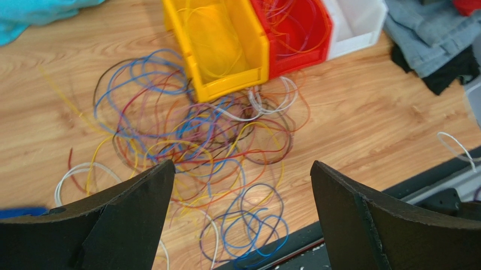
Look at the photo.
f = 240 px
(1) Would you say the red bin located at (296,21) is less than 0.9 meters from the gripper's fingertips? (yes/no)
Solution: Yes.
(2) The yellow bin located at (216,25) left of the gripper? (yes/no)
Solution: Yes.
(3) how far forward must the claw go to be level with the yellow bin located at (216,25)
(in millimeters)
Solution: 342
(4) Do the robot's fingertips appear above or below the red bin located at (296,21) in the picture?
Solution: Below.
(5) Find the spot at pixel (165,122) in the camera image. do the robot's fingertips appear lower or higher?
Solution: Lower.
